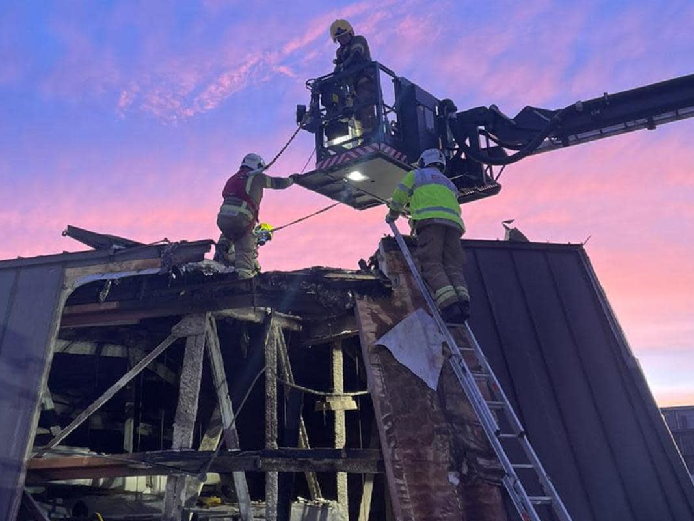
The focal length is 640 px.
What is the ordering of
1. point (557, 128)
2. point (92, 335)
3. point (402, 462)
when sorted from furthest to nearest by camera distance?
point (557, 128) > point (92, 335) > point (402, 462)

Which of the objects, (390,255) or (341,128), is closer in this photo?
(390,255)

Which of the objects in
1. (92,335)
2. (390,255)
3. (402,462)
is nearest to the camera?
(402,462)

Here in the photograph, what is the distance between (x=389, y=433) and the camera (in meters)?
5.62

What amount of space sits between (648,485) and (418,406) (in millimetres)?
2567

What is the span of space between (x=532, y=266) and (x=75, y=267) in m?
5.67

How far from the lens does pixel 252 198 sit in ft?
27.6

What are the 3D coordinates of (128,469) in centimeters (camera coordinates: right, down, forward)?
(-222, 212, 652)

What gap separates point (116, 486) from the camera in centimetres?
849

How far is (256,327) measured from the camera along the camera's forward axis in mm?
8498

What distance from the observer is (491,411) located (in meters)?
5.94

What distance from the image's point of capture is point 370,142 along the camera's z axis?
11.1m

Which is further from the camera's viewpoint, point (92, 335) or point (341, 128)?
point (341, 128)

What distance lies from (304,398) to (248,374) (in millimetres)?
2150

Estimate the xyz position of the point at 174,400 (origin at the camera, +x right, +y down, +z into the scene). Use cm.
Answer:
(-277, 224, 1032)

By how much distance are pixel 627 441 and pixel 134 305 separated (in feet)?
18.7

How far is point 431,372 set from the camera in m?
6.08

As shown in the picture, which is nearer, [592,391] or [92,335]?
[592,391]

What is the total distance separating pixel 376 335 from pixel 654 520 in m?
3.16

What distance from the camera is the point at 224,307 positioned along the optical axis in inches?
283

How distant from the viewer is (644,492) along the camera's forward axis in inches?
247

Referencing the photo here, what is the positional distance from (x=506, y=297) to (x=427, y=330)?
1712mm

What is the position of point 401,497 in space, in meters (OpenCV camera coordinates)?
(0.45, 1.93, 5.21)
